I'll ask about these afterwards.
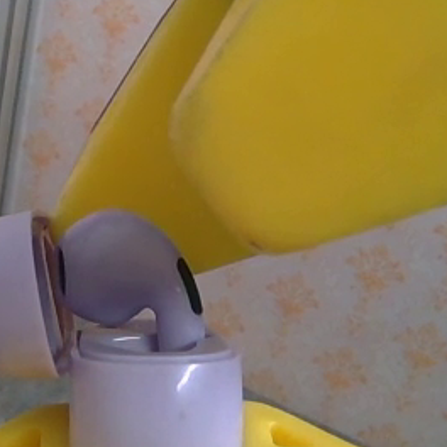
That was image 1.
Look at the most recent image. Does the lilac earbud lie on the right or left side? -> left
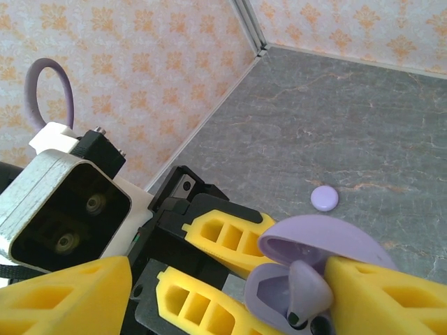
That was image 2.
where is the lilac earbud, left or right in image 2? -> right
